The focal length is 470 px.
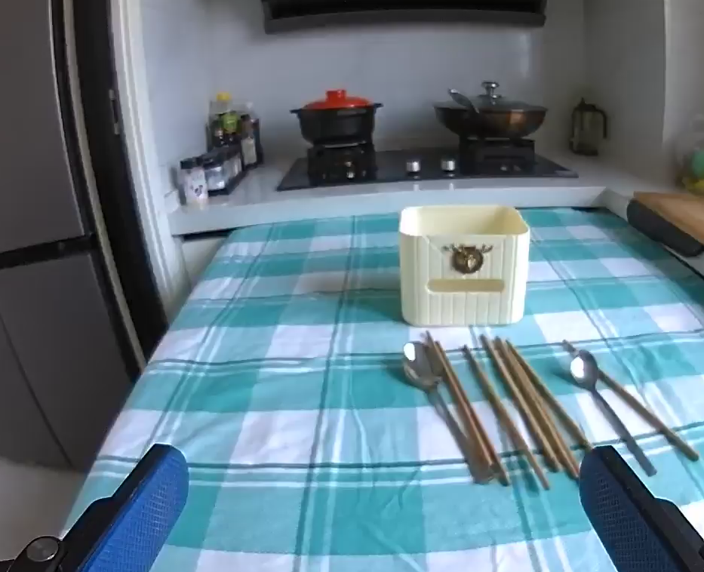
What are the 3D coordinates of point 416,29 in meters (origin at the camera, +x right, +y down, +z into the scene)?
(0.195, -0.836, 1.343)

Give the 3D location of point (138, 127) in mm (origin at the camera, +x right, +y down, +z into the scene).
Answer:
(-449, -336, 866)

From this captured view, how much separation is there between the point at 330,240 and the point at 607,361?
22.68 inches

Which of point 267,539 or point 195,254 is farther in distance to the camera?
point 195,254

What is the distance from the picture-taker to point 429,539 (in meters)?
0.310

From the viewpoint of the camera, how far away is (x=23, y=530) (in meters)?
1.078

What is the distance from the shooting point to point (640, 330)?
21.05 inches

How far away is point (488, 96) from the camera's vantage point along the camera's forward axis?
46.22 inches

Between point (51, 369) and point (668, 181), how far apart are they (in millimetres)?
1791

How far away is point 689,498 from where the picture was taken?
29.0 centimetres

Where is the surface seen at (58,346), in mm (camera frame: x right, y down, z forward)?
(-811, 152, 1093)

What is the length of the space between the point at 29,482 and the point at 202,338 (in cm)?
131.6

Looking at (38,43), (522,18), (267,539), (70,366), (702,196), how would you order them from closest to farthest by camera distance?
1. (267,539)
2. (38,43)
3. (702,196)
4. (70,366)
5. (522,18)

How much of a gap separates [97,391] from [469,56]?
1530 millimetres

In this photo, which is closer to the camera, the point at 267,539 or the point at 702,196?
the point at 267,539

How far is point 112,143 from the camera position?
0.866 metres

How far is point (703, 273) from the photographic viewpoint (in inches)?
24.69

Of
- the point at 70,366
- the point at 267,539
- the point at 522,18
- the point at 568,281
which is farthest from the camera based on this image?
the point at 522,18

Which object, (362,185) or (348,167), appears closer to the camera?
(362,185)

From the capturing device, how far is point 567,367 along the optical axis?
0.486 m

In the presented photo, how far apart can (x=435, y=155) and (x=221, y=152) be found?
0.607 meters

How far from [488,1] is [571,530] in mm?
1427

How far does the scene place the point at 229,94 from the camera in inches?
53.37
